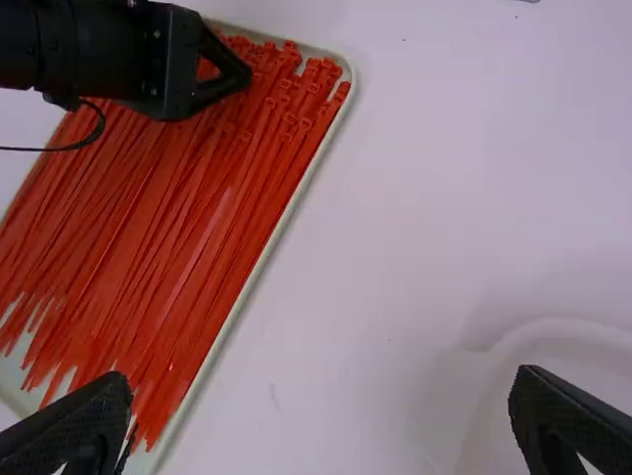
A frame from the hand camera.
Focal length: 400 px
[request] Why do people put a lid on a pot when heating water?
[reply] It traps heat and steam, so the water boils faster.
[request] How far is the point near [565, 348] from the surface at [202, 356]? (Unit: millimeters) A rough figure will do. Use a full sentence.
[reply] The real-world distance between the point near [565, 348] and the surface at [202, 356] is approximately 233 millimeters.
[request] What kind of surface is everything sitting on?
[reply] A plain, pale, whitish surface
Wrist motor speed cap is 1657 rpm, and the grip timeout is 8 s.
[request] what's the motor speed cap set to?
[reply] 1657 rpm
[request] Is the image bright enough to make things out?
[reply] Yes, it's brightly lit, and the pale areas look a bit washed out.
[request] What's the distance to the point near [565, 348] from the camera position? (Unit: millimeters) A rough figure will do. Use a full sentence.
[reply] The distance between the lens and the point near [565, 348] is 221 millimeters.
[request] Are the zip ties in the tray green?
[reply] No, they're red.
